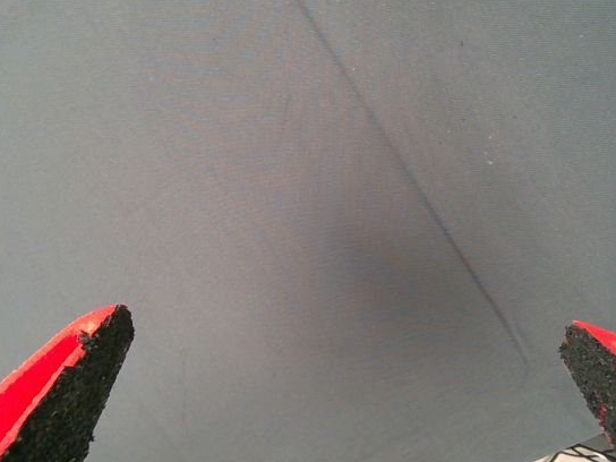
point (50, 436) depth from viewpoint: 7cm
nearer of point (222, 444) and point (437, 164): point (437, 164)
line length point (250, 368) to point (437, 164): 18cm
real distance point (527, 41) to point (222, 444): 33cm
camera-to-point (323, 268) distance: 28cm
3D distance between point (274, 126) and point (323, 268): 9cm
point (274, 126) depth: 27cm
